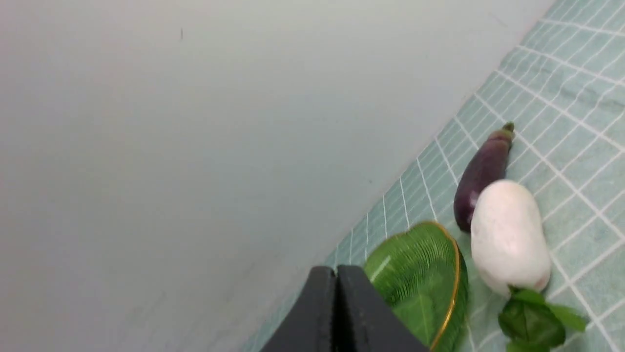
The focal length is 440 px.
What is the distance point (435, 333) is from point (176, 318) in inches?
28.27

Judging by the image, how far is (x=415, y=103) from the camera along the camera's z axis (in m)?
0.74

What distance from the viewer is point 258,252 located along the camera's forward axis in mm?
893

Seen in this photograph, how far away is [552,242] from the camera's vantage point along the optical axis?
0.37 meters

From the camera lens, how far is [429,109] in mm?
742

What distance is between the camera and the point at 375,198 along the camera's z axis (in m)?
0.82

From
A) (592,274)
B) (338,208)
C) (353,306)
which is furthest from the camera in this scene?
(338,208)

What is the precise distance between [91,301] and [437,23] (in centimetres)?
87.4

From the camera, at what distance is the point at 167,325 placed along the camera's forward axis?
991 millimetres

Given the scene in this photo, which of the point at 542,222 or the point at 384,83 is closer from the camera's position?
the point at 542,222

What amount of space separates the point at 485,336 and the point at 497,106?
35.7 cm

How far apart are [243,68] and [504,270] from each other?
0.52 meters

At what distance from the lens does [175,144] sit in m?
0.77

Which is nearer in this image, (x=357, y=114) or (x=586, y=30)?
(x=586, y=30)

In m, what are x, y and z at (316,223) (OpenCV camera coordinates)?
(-0.010, 0.076, 0.857)

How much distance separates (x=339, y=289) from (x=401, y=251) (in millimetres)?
446

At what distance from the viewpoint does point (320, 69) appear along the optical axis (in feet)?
2.33

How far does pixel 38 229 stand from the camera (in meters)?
0.85

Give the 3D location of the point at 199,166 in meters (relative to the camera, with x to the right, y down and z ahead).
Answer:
(-0.219, -0.031, 0.795)

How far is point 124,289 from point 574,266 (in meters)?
0.86

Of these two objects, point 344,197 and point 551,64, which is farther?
point 344,197

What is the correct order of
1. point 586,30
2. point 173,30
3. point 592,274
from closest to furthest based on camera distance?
1. point 592,274
2. point 586,30
3. point 173,30

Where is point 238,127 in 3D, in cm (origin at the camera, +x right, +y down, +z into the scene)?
(-14.3, -9.6, 75.8)
